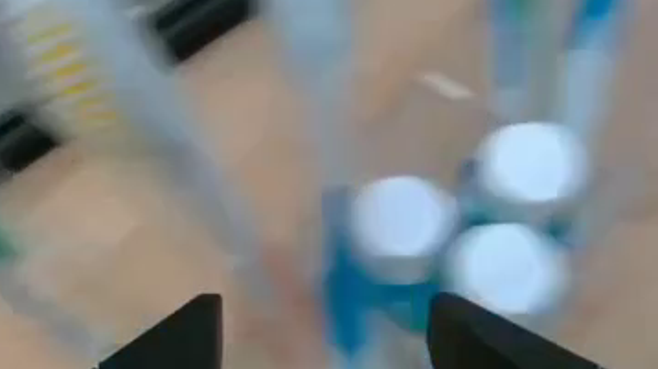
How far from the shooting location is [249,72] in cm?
28.5

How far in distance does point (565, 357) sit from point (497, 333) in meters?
0.010

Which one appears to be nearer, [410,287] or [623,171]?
[410,287]

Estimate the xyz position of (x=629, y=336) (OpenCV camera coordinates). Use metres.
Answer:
(0.106, 0.055, 0.221)

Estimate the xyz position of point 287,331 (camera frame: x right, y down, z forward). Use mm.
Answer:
(-17, 58, 231)

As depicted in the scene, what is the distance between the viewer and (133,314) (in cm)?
23.9

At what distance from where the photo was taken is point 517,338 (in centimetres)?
8.7

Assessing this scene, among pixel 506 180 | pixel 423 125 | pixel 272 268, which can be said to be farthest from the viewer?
pixel 423 125

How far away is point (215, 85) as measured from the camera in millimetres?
284

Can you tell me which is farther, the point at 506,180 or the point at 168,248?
the point at 168,248

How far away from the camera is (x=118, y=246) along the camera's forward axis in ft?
0.829

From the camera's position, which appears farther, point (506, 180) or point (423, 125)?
point (423, 125)

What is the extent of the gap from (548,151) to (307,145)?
13.3 cm

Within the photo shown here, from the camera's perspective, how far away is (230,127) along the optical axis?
0.273 meters

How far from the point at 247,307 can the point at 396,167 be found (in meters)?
0.086

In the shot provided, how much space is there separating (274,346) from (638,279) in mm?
137

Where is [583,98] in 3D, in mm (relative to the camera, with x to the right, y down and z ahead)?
(106, -36, 263)

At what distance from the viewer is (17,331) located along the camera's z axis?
24.0 cm

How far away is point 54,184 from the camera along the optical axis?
268 mm

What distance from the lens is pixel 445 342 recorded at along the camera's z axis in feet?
0.327

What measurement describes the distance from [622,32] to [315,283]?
174mm

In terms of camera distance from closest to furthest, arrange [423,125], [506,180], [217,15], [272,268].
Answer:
1. [506,180]
2. [272,268]
3. [423,125]
4. [217,15]

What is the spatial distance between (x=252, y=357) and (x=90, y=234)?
0.307 feet
